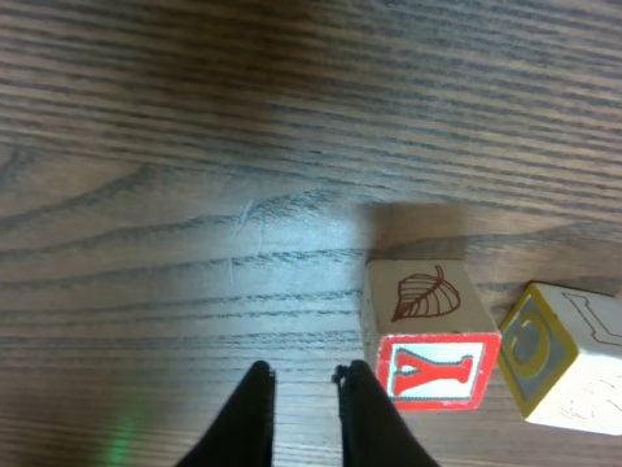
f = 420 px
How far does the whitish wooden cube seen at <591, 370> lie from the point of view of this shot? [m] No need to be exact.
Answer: 0.11 metres
